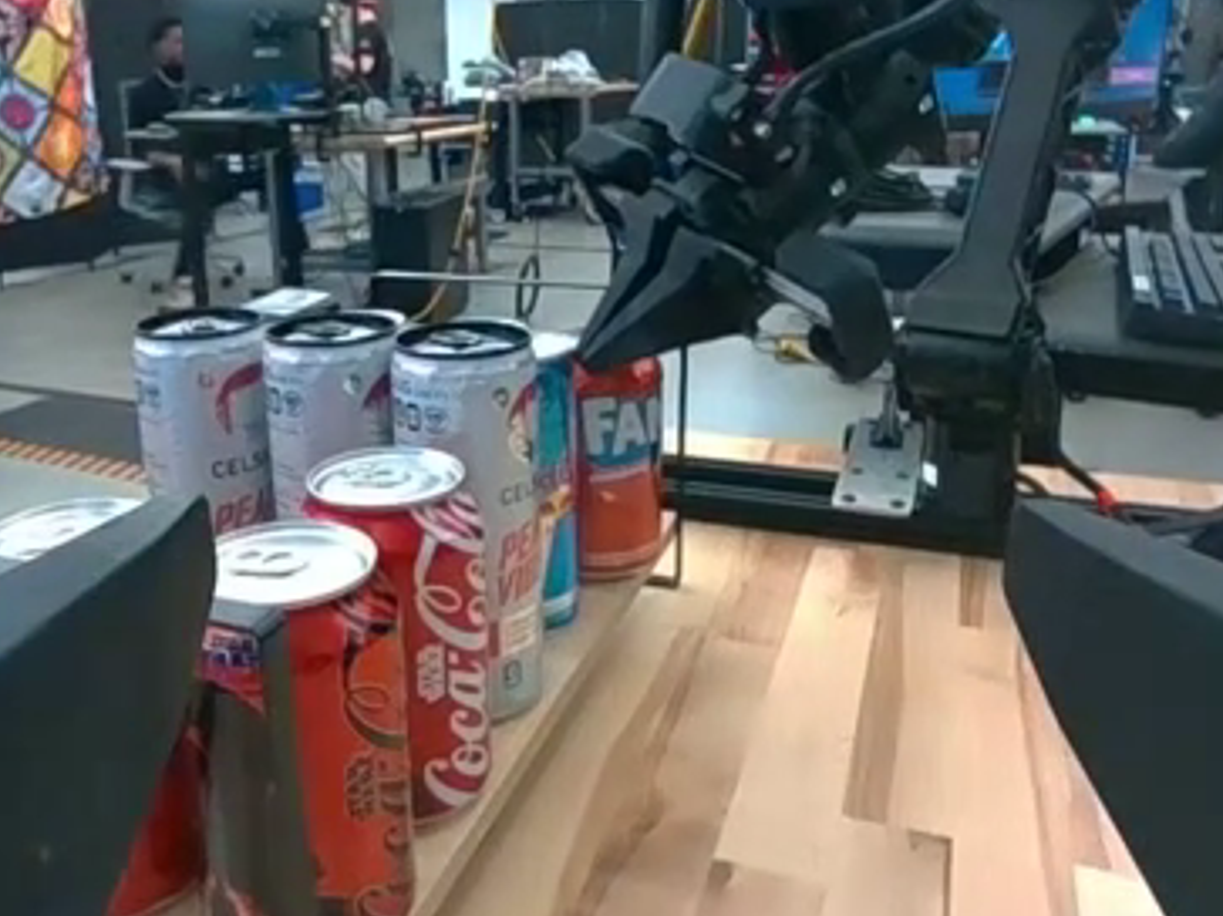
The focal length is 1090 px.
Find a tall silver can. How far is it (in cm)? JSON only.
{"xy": [463, 362], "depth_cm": 40.4}
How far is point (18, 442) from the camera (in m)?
3.37
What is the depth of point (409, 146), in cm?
497.8
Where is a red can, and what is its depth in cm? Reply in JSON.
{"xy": [389, 493], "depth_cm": 36.0}
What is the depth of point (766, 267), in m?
0.48
